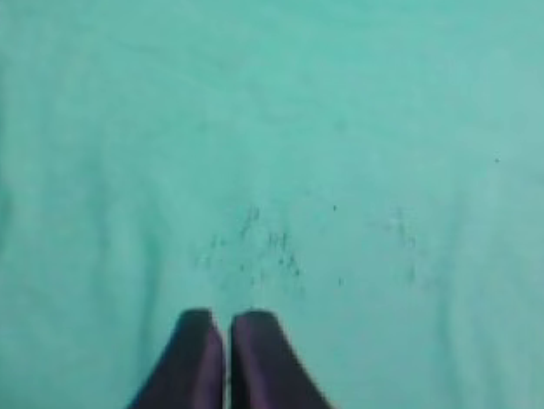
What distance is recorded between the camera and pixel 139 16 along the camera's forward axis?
0.534 meters

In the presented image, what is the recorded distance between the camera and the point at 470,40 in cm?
52.2

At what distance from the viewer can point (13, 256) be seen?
0.444 m

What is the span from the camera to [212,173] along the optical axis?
47.1cm

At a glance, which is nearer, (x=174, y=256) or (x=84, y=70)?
(x=174, y=256)

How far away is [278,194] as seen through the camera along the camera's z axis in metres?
0.464

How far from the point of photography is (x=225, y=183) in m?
0.468

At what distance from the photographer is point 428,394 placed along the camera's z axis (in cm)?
40.8

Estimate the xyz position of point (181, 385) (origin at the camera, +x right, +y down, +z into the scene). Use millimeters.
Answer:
(-10, 19, 94)

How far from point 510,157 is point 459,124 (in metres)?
0.033

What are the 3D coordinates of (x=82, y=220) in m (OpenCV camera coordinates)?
(-0.101, 0.008, 0.455)

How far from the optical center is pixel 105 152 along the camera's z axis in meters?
0.478

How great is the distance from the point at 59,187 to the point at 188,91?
0.313 ft

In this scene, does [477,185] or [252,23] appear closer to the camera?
[477,185]

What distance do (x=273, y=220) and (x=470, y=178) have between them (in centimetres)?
10.9

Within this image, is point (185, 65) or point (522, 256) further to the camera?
point (185, 65)

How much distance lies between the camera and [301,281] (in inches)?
17.23

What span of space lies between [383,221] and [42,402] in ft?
0.629

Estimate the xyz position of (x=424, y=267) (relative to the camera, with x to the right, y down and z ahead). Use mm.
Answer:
(77, 31, 442)

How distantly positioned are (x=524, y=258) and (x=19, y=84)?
0.302 metres

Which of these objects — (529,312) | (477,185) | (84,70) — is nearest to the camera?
(529,312)

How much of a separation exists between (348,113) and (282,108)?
3.8 centimetres

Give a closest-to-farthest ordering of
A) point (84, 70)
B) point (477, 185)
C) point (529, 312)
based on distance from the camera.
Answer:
point (529, 312)
point (477, 185)
point (84, 70)
